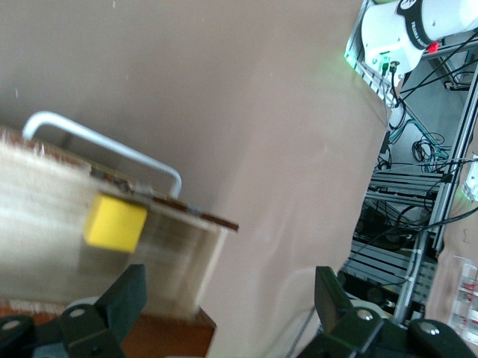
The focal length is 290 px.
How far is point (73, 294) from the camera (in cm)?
31.5
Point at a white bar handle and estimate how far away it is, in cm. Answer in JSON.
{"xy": [42, 118], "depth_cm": 39.7}
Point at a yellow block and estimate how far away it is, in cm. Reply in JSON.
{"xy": [115, 221], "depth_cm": 30.6}
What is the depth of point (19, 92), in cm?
38.4
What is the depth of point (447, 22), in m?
0.57
